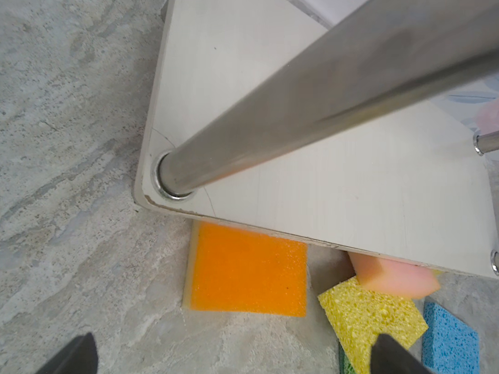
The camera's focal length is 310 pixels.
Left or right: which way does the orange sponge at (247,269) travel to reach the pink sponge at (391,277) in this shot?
Right
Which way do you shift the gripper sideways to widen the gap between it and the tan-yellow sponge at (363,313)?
Left
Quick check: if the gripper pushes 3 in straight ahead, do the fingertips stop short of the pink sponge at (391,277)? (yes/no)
Yes
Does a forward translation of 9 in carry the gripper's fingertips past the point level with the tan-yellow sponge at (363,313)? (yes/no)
Yes
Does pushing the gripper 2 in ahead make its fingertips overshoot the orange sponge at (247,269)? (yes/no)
No
